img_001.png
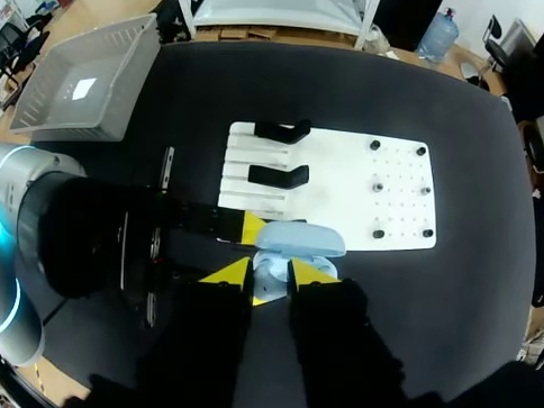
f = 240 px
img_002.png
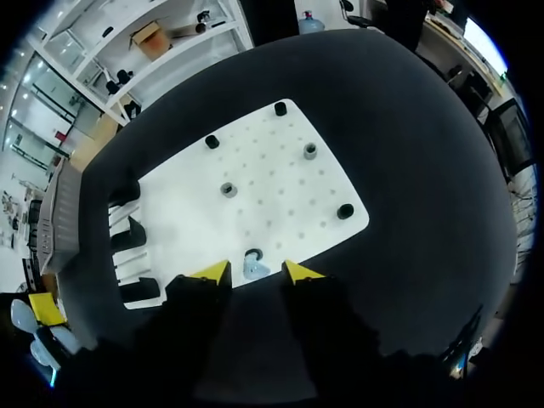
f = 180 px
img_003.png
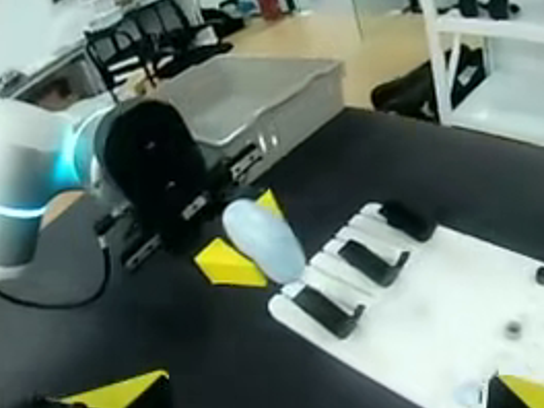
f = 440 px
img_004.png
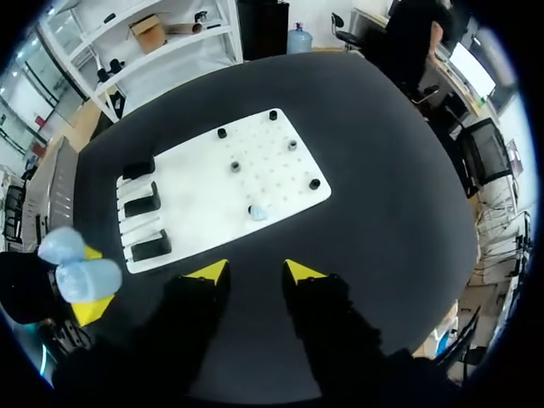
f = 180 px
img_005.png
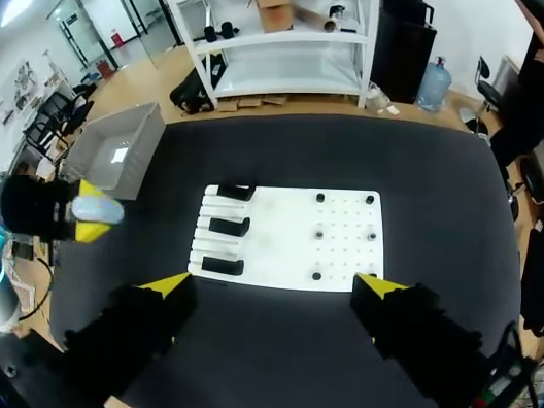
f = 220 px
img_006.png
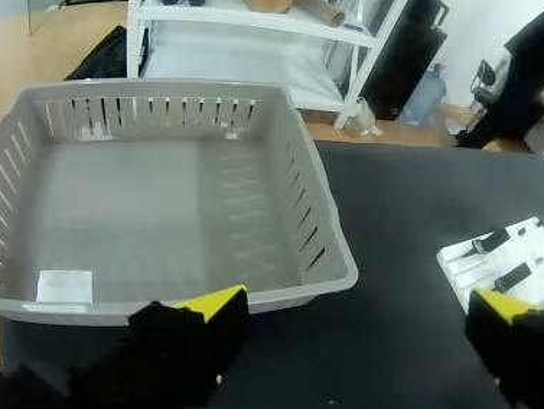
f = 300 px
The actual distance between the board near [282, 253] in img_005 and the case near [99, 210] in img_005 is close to 244 mm.
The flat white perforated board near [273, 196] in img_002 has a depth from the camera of 155 mm.
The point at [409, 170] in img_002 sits 136 mm from the camera.
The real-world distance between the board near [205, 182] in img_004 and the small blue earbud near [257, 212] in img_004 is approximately 80 mm.
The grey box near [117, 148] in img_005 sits 506 mm from the camera.
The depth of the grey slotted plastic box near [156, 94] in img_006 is 311 mm.
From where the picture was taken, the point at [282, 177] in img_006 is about 322 mm away.
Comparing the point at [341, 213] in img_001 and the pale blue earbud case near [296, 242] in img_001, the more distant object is the point at [341, 213] in img_001.
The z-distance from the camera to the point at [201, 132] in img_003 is 765 mm.
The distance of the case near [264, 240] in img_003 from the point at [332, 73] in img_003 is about 429 mm.
